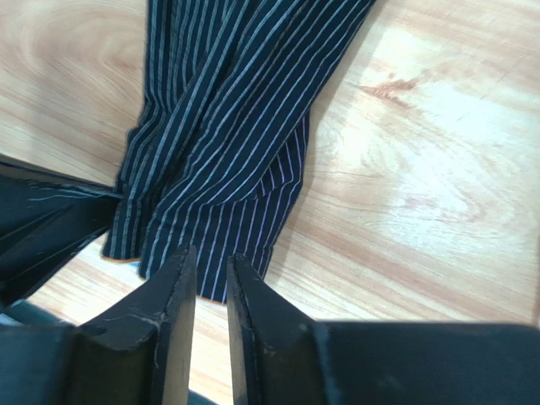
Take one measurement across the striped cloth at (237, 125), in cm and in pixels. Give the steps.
Actual span ≈ 8.9 cm
Opposite edges: (144, 88), (305, 152)
Span in pixels = √((305 − 144)² + (152 − 88)²) = 173 px
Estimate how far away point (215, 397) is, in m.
0.251
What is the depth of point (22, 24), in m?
0.231
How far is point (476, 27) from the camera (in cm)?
16.7
